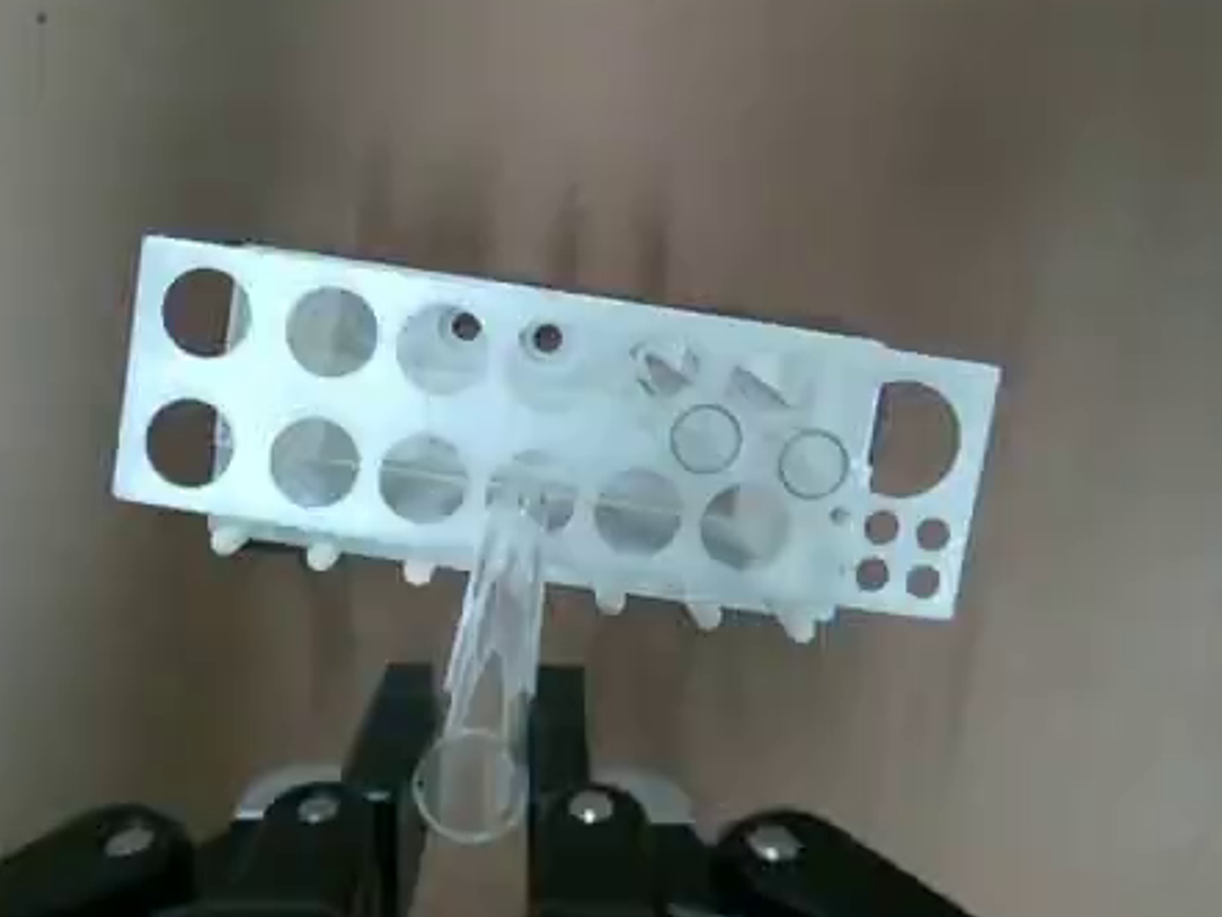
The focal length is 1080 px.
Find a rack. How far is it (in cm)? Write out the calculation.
Location: (286, 428)
Edges: (125, 382), (974, 510)
Apparent span = sqrt((974 - 125)^2 + (510 - 382)^2) = 859 px
Physical span: about 22.1 cm
Distance from the camera = focal length * physical span / apparent span = 1080 * 22.1 / 859 = 27.8 cm
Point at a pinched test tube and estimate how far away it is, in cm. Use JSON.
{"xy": [491, 641], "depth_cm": 16.3}
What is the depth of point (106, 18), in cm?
35.8
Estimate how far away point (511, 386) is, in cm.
27.4
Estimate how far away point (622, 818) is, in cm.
10.7
